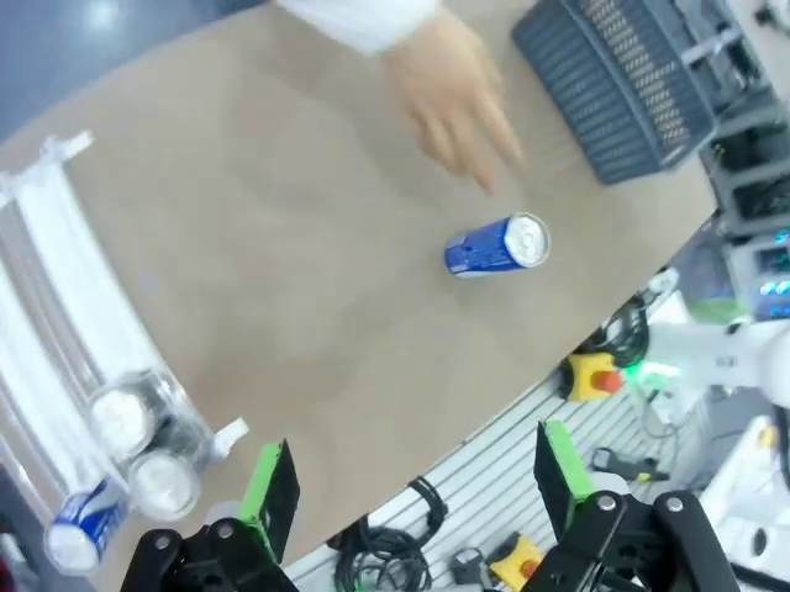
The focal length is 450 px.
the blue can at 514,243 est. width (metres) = 0.048
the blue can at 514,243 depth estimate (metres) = 0.405
